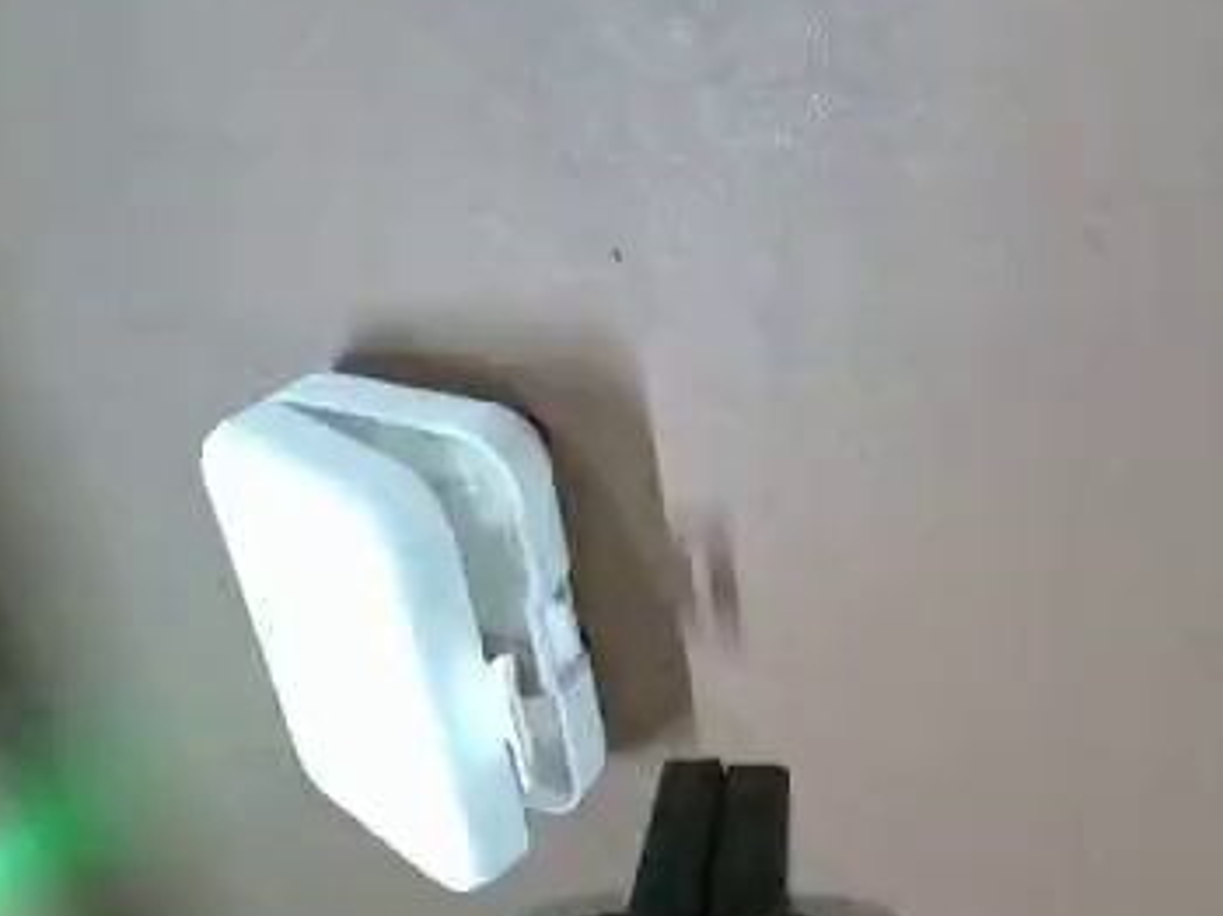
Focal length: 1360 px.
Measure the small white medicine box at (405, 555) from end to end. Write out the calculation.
Actual size ≈ 11.8 cm
Endpoints: (346, 377), (509, 867)
Size in the image = √((509 - 346)² + (867 - 377)²) = 516 px
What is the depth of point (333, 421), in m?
0.299
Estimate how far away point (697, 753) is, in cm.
32.8
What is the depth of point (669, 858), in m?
0.126
